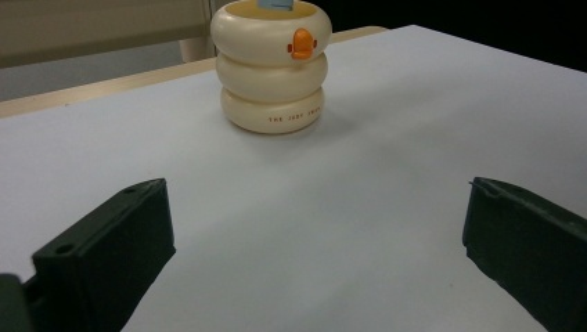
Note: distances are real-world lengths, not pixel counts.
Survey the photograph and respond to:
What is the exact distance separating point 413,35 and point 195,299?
22.37 inches

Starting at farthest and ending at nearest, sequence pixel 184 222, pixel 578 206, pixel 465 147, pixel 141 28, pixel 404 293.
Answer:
1. pixel 141 28
2. pixel 465 147
3. pixel 578 206
4. pixel 184 222
5. pixel 404 293

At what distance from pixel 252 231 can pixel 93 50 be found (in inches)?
65.24

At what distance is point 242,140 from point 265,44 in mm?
88

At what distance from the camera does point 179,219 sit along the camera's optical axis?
0.674 ft

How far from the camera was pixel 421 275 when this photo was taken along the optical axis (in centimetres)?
17.9

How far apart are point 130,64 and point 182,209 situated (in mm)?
1967

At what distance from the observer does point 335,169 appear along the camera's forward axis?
0.25 meters

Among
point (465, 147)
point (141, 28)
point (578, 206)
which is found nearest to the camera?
point (578, 206)

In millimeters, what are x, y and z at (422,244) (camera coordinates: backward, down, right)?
(-196, 51, 85)

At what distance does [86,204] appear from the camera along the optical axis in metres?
0.21

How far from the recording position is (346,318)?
0.16m

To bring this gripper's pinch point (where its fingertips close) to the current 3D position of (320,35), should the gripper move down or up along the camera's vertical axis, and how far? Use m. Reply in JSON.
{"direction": "up", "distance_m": 0.112}

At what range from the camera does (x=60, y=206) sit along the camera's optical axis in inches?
8.28

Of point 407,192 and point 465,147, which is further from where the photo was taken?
point 465,147

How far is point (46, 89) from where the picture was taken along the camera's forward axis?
5.457 ft

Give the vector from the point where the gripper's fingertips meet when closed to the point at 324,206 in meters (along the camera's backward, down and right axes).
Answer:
(-0.105, 0.022, 0.013)

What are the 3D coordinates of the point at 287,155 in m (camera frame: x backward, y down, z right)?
(-0.264, -0.009, -0.005)

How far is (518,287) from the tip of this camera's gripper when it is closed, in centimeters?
6.6

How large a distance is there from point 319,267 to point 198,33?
1.81 meters

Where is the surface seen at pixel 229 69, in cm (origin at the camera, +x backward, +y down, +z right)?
(-25.5, -8.2, -5.5)

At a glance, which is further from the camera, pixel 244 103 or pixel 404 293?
pixel 244 103

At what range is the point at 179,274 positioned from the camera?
0.17 metres

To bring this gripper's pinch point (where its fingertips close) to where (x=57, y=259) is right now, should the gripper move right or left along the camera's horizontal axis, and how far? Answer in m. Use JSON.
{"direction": "left", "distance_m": 0.051}

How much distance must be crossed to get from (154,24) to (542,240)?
5.943ft

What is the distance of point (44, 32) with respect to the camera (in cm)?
128.3

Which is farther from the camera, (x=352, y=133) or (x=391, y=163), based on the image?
(x=352, y=133)
